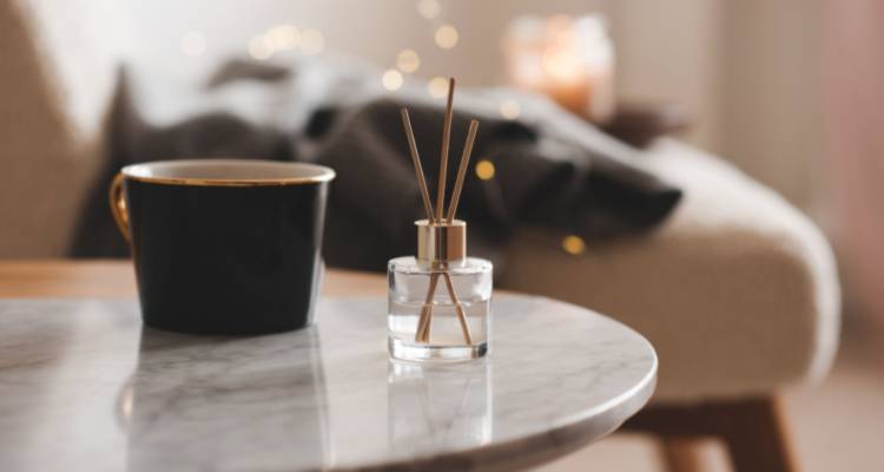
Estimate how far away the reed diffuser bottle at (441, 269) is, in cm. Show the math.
Opposite edges: (451, 78), (449, 362)
Actual size: about 13.9 cm
Apparent size = sqrt((451 - 449)^2 + (362 - 78)^2) = 284 px
Focal length: about 1840 px
Depth = focal length * actual size / apparent size = 1840 * 13.9 / 284 = 90.1 cm
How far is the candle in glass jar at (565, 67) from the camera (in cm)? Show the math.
Opposite edges: (505, 67), (615, 67)
Actual size: about 16.0 cm
Apparent size = 615 - 505 = 110 px
Depth = focal length * actual size / apparent size = 1840 * 16.0 / 110 = 267.6 cm
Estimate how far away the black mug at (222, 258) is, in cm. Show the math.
Opposite edges: (109, 203), (327, 203)
Actual size: about 11.2 cm
Apparent size = 327 - 109 = 218 px
Depth = focal length * actual size / apparent size = 1840 * 11.2 / 218 = 94.5 cm
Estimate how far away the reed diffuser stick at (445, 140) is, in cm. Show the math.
Opposite edges: (450, 77), (439, 221)
Actual size: about 7.1 cm
Apparent size = sqrt((450 - 439)^2 + (221 - 77)^2) = 144 px
Depth = focal length * actual size / apparent size = 1840 * 7.1 / 144 = 90.7 cm
